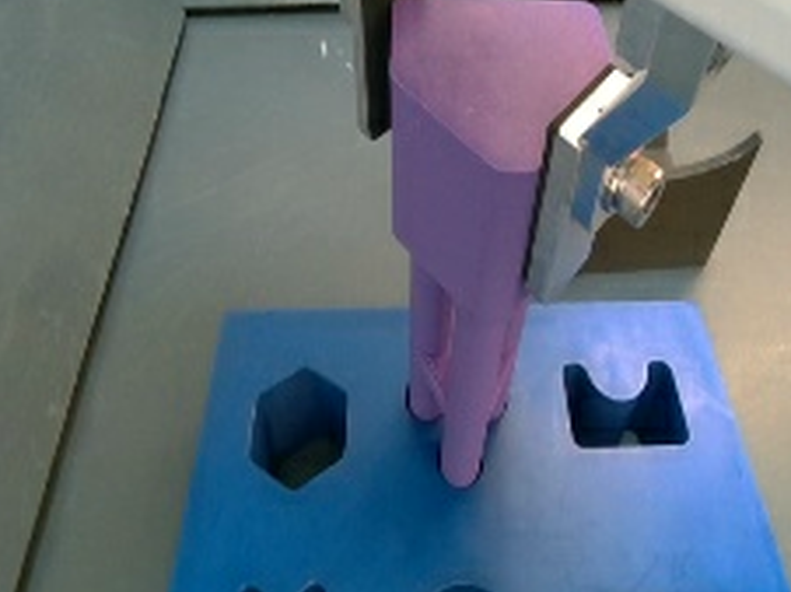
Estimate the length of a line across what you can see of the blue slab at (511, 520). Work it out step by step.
True size ≈ 22.2 cm
Opposite edges: (187, 520), (764, 520)
Apparent size = 764 − 187 = 577 px
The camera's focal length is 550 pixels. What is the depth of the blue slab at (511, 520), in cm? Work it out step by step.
Depth = focal length × true size / apparent size = 550 × 22.2 / 577 = 21.2 cm
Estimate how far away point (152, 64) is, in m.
0.404
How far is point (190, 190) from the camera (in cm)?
36.0
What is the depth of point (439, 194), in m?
0.138
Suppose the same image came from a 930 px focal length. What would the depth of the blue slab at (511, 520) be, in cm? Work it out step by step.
Depth = focal length × true size / apparent size = 930 × 22.2 / 577 = 35.8 cm
